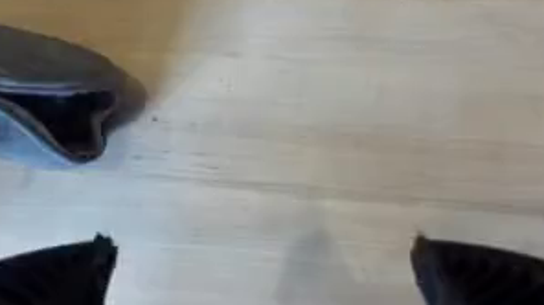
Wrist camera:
Find the depth of the point at (x=414, y=28). Use centimetres. No need to be exact. -> 45 cm.
Could you tell me how far apart the point at (x=179, y=271) and the point at (x=486, y=147) really are, in centimetres? No need to be exact. -> 22 cm.
From where this photo was taken, how far away is the point at (x=271, y=149), in centimetres? No need to be exact. -> 46 cm.
Work out how far the point at (x=179, y=271) is from the camera's viewpoint. Use centimetres. No need to be exact. -> 46 cm.
Tell me the distance between the point at (x=72, y=138) and the point at (x=307, y=6). Use centimetres. No need to be exact. -> 18 cm.
Would you say the point at (x=486, y=147) lies more than 20 cm from where the camera is? Write 1 for yes and 0 for no. -> 1
Need depth of the point at (x=307, y=6) from the camera. Use centimetres. No need to be exact. -> 47 cm.
In this picture, how far from the camera is the point at (x=149, y=30), in centimetres? No need to be exact. -> 48 cm.
